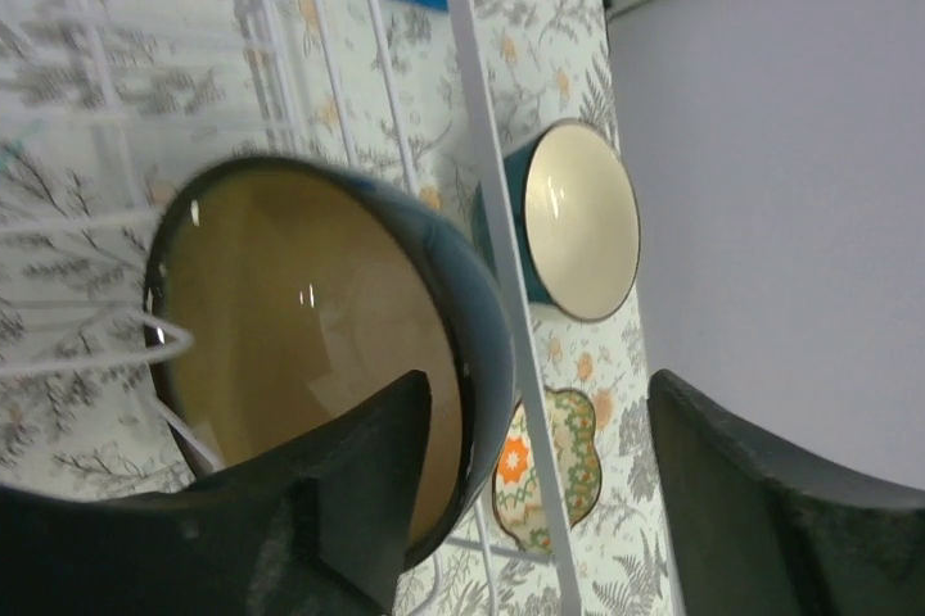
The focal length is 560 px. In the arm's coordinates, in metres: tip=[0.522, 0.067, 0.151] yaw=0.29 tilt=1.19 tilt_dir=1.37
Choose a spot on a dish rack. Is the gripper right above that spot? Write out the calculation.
Dish rack: at (109, 118)
Where the gripper would land: (289, 376)
Gap right in the picture ≈ -0.070 m
Gap up in the picture ≈ 0.094 m
Picture right, in the arm's axes = (cos(yaw), sin(yaw)) = (cos(0.29), sin(0.29)) = (0.958, 0.286)
Picture up, in the arm's axes = (-sin(yaw), cos(yaw)) = (-0.286, 0.958)
Move = gap right * picture right + gap up * picture up = -0.070 * (0.958, 0.286) + 0.094 * (-0.286, 0.958) = (-0.094, 0.070) m
New position = tip + move = (0.522, 0.067) + (-0.094, 0.070) = (0.428, 0.137) m
Distance to move = sqrt((-0.094)^2 + 0.070^2) = 0.117 m
Lined up (within 0.02 m)? 0.117 >= 0.02, so no
